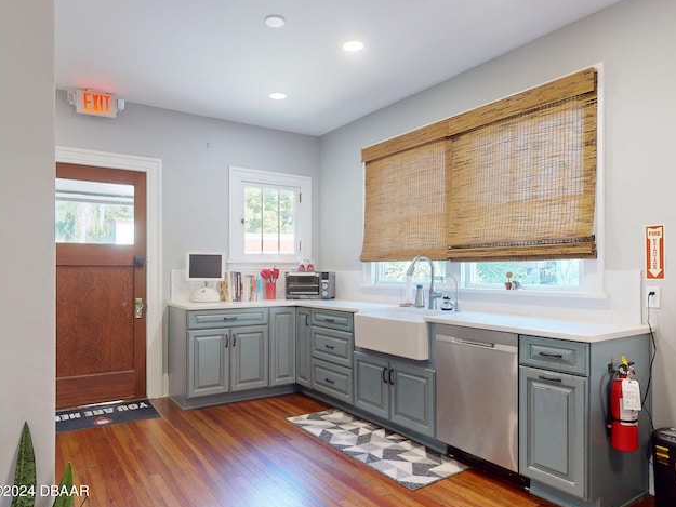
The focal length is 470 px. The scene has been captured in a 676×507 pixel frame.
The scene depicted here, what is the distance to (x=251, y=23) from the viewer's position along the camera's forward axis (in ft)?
9.25

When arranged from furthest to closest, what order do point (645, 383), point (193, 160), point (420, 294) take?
point (193, 160) → point (420, 294) → point (645, 383)

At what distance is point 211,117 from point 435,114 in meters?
2.18

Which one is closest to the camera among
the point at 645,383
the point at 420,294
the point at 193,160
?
the point at 645,383

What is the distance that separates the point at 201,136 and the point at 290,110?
0.91 meters

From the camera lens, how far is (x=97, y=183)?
404 centimetres

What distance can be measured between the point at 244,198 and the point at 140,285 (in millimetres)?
1325

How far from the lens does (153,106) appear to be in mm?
4249

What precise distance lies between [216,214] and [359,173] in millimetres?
1462

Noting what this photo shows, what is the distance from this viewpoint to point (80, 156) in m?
3.92

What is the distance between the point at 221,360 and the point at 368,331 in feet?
4.59

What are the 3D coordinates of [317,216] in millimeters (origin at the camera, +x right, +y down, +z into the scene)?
(-230, -411, 5208)

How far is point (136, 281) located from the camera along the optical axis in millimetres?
4161

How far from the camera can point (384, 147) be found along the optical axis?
4.24 m

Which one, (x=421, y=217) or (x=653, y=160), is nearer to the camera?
(x=653, y=160)

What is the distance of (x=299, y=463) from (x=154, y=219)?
101 inches

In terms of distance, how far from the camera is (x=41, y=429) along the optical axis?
1.40m

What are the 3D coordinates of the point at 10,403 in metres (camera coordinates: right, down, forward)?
(-0.96, 0.44, 1.36)

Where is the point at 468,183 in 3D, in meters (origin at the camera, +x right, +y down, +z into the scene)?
(0.96, -0.51, 3.41)

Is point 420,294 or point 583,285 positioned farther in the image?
point 420,294

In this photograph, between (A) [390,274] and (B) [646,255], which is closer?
(B) [646,255]

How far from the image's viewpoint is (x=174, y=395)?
4108mm

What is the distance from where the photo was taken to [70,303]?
3909 mm
